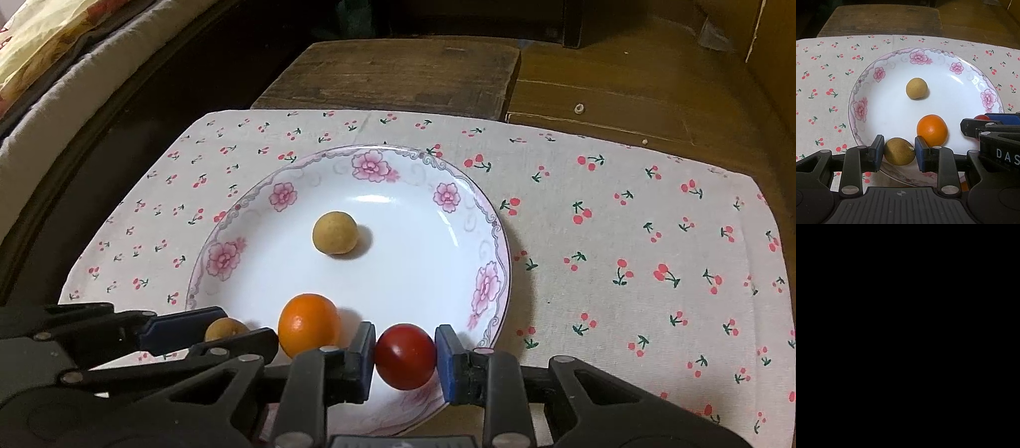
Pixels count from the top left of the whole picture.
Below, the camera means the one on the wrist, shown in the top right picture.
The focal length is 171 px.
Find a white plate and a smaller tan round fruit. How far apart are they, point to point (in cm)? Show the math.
White plate: pixel (947, 61), depth ≈ 23.8 cm
Smaller tan round fruit: pixel (916, 91), depth ≈ 20.7 cm
Difference in the image plane ≈ 6.7 cm
Depth difference = 23.8 − 20.7 = 3.1 cm
Total distance = √(difference in the image plane² + depth difference²) = √(6.7² + 3.1²) = 7.4 cm
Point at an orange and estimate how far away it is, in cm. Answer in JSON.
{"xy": [931, 132], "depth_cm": 16.8}
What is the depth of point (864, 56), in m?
0.274
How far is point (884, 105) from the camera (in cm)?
21.4
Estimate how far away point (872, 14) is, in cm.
36.7
